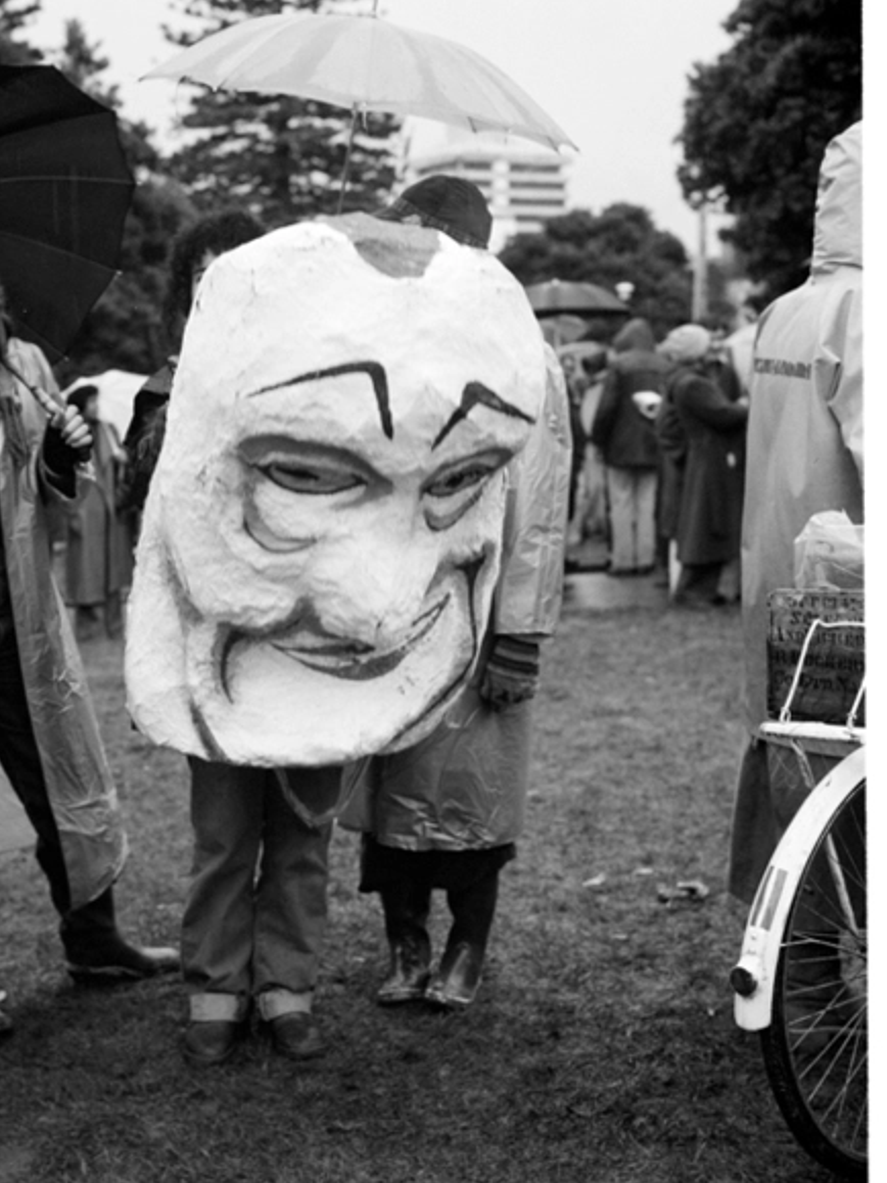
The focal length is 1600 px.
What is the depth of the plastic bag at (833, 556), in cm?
306.2
